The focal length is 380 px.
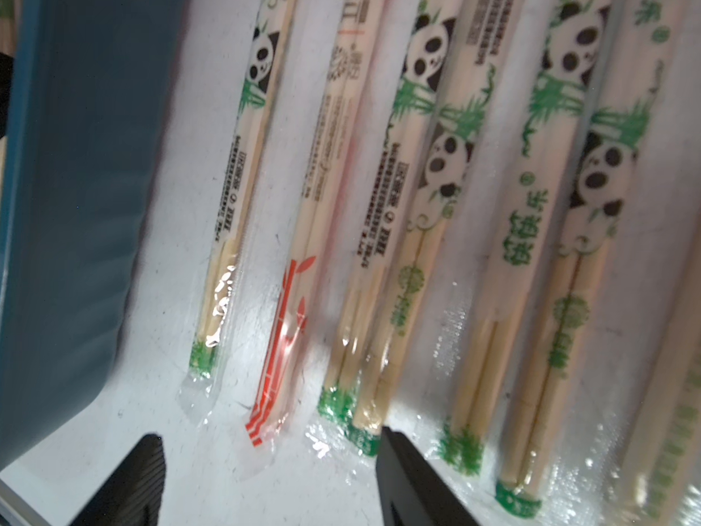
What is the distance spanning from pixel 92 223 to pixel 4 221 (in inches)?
1.20

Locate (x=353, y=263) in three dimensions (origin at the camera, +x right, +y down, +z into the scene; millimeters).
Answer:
(0, 0, 129)

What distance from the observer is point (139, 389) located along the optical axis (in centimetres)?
16.1

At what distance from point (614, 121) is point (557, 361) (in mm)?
59

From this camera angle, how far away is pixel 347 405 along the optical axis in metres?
0.136

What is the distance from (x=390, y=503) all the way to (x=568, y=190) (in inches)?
3.41

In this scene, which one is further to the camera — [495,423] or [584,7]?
[495,423]

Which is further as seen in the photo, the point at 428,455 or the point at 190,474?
the point at 190,474

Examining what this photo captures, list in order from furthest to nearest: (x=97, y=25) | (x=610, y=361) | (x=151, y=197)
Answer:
1. (x=151, y=197)
2. (x=610, y=361)
3. (x=97, y=25)

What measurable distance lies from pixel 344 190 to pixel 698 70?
8.7 cm

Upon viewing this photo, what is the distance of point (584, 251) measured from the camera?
0.111 metres

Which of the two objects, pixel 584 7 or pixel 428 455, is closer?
pixel 584 7

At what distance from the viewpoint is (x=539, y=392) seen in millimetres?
120

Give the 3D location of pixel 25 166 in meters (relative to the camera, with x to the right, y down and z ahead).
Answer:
(-0.082, -0.023, 0.082)

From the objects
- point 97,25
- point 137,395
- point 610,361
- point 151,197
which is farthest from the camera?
point 137,395

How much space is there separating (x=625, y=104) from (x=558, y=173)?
0.020m

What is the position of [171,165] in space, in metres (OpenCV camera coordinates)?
(-0.070, -0.036, 0.138)

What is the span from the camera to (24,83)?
7.7 centimetres

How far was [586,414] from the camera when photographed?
0.393ft

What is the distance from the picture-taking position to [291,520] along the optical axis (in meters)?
0.151

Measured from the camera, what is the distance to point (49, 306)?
0.105 m

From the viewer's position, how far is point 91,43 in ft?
0.295

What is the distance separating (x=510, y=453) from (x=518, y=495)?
0.011 meters
